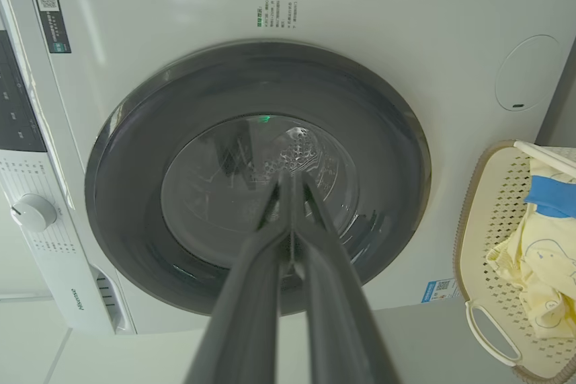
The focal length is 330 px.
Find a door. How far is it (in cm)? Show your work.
Position in the image: (132, 164)
Endpoints: (86, 204), (424, 137)
Span in the image = √((424 - 86)² + (204 - 137)²) = 345 px
Physical span ≈ 42.6 cm
Depth = focal length · physical span / span in the image = 330 · 42.6 / 345 = 40.7 cm
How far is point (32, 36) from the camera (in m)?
0.337
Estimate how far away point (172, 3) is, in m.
0.338
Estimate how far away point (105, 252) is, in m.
0.444
